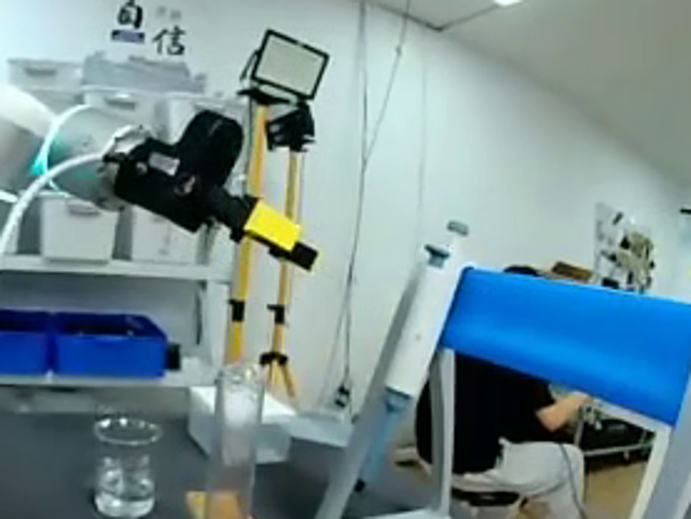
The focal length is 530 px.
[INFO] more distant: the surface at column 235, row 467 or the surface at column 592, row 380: the surface at column 592, row 380
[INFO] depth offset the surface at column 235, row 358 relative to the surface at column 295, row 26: -0.790 meters
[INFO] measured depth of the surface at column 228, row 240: 2.391 meters
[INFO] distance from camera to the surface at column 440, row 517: 0.506 meters
